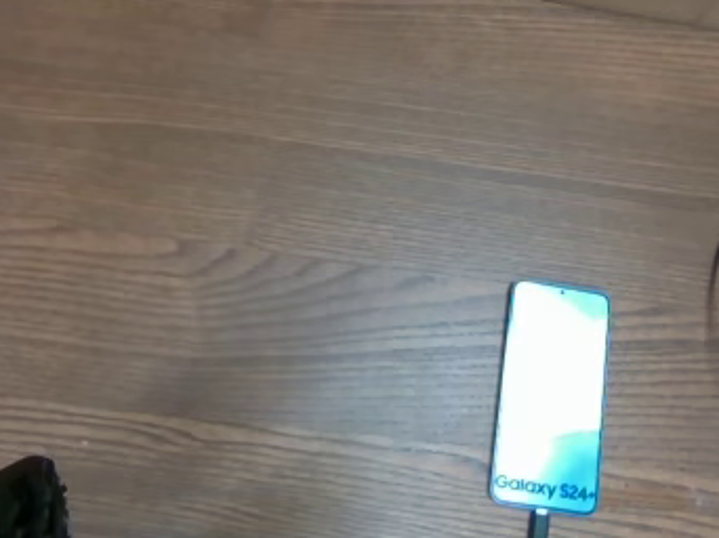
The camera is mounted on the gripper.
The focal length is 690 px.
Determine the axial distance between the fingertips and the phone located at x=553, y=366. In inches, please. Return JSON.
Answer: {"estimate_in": 13.2}
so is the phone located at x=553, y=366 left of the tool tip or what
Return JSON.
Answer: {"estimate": false}
